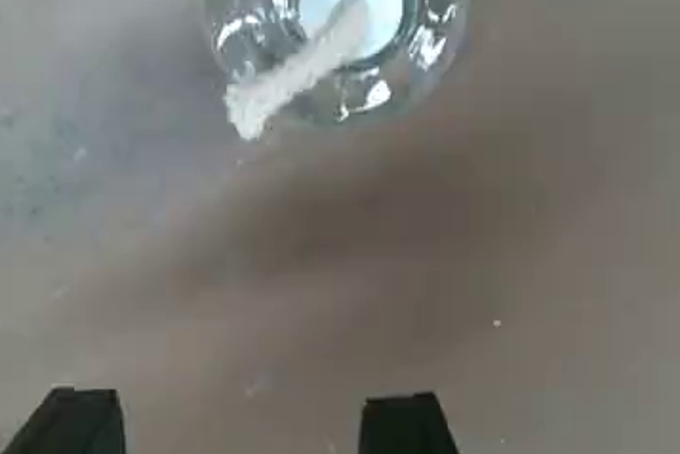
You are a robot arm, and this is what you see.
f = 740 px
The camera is 26.4 cm above the table.
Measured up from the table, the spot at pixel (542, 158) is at 0.0 cm.
